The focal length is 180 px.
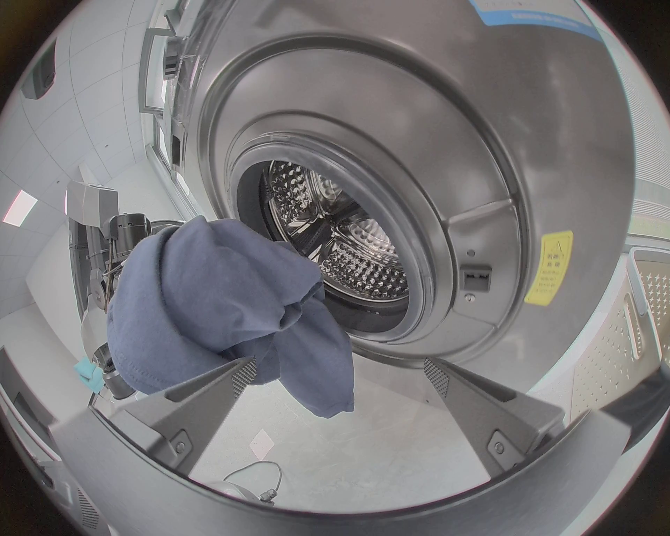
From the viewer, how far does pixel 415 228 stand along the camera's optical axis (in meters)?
0.113

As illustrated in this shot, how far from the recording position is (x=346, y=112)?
8.6 centimetres

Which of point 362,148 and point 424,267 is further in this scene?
point 424,267

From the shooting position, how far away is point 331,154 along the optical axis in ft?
0.358

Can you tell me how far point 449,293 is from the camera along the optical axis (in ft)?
0.430

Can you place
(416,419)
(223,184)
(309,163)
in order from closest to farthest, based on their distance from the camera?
(309,163), (223,184), (416,419)

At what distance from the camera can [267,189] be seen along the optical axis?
0.271 m

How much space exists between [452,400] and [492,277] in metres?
0.081

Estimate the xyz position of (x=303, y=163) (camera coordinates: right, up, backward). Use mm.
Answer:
(-24, 78, -124)

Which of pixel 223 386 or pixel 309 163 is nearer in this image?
pixel 223 386

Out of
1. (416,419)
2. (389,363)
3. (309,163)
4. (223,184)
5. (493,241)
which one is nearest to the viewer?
(493,241)

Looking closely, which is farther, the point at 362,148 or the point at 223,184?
the point at 223,184

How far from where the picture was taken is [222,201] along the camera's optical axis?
10.67 inches

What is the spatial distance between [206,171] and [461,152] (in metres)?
0.318

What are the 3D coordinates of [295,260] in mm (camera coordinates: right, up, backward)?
(-36, 7, -159)

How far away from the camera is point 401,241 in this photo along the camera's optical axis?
12.4cm

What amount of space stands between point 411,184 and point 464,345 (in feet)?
0.559

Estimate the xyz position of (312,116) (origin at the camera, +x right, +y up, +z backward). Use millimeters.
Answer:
(-16, 102, -100)

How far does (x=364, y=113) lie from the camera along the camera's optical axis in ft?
0.266

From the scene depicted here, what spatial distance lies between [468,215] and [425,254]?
0.042 m

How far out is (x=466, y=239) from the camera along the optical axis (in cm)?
9.7

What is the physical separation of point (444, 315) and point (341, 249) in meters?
0.452

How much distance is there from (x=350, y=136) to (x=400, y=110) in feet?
0.118
